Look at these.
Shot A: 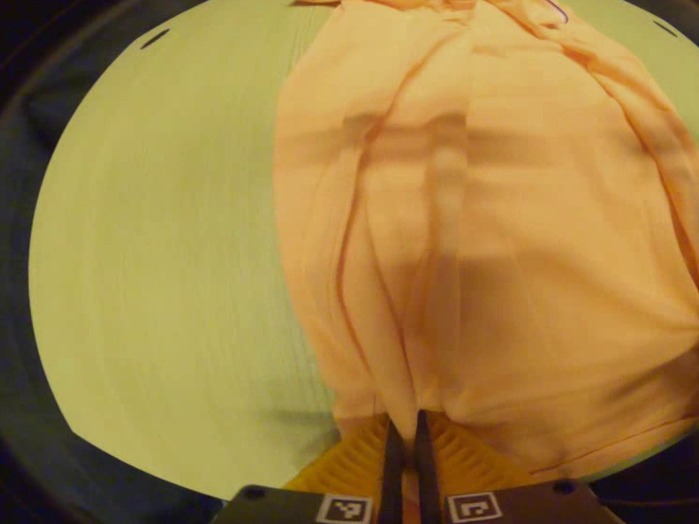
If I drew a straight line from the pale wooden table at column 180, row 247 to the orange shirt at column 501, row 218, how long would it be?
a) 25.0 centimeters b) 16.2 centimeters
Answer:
b) 16.2 centimeters
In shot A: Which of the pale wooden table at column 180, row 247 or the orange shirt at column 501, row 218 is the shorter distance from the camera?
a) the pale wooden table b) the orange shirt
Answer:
b) the orange shirt
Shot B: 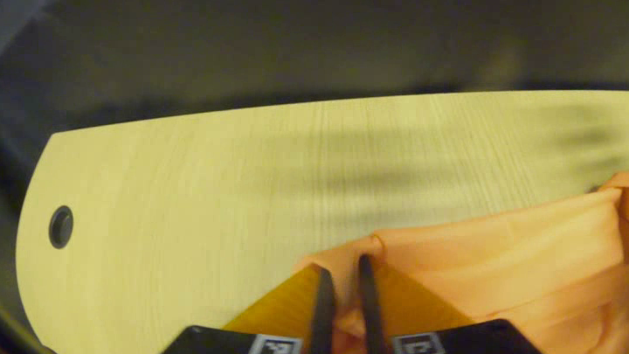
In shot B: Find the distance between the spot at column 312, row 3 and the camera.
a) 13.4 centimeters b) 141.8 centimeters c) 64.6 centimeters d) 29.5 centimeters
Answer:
a) 13.4 centimeters
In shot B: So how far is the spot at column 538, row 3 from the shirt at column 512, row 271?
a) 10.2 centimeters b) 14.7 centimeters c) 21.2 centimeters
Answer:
c) 21.2 centimeters
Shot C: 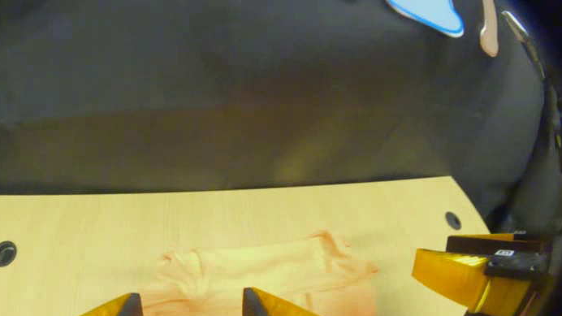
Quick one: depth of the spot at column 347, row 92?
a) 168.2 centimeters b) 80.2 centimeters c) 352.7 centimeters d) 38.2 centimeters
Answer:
d) 38.2 centimeters
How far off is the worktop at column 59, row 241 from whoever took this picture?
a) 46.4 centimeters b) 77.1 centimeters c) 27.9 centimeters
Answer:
c) 27.9 centimeters
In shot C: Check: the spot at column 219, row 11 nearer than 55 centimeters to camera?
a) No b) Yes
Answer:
b) Yes
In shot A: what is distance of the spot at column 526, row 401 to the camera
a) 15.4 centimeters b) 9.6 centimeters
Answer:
b) 9.6 centimeters
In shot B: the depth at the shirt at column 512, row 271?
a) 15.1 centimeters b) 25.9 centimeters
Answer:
a) 15.1 centimeters
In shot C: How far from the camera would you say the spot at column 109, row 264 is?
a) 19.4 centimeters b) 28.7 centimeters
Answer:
b) 28.7 centimeters
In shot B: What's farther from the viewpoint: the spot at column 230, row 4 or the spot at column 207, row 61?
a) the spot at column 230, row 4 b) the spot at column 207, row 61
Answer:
b) the spot at column 207, row 61
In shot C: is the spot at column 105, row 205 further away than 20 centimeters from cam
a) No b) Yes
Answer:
b) Yes
